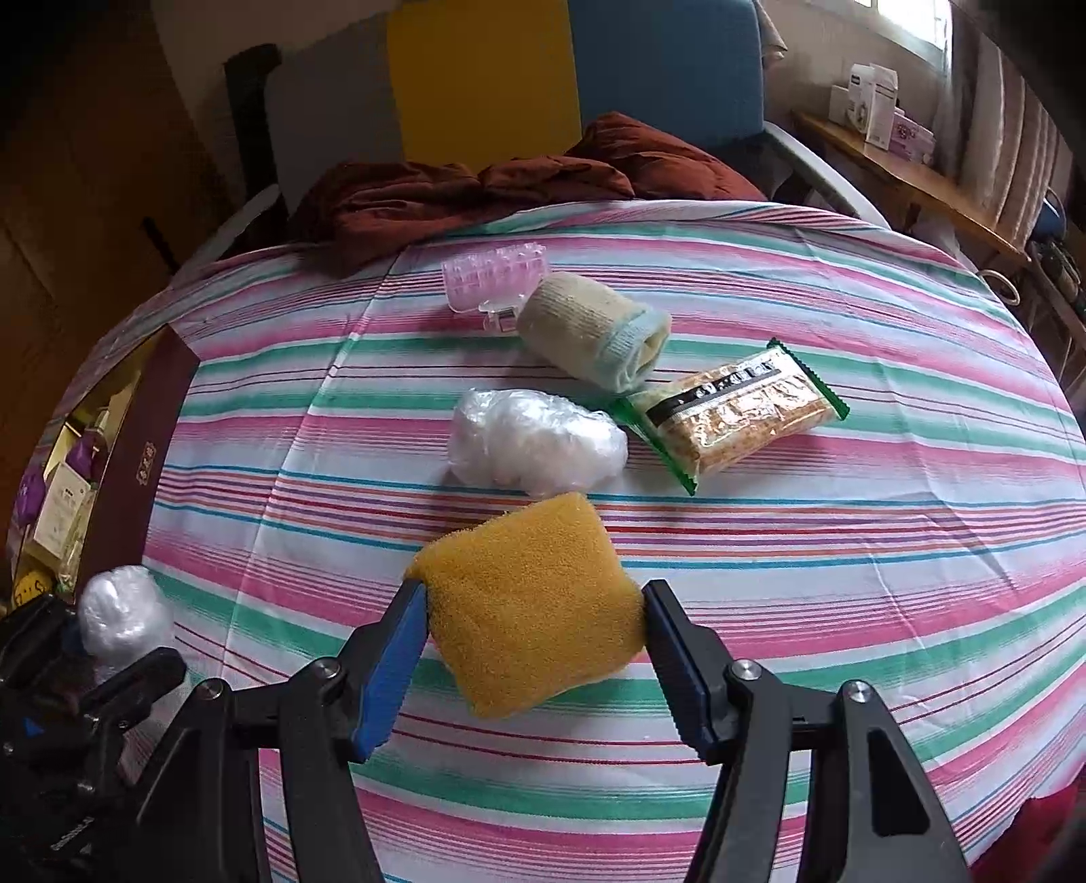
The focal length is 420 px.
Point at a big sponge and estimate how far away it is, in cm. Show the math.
Location: (533, 599)
Edge pixels: (436, 643), (621, 565)
Apparent size = sqrt((621 - 436)^2 + (643 - 565)^2) = 201 px
Physical size ≈ 5.8 cm
Depth = focal length * physical size / apparent size = 420 * 5.8 / 201 = 12.1 cm
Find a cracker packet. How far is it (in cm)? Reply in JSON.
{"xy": [703, 421], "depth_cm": 17.3}
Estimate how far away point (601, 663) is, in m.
0.107
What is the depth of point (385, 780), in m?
0.126
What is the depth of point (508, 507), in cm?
18.4
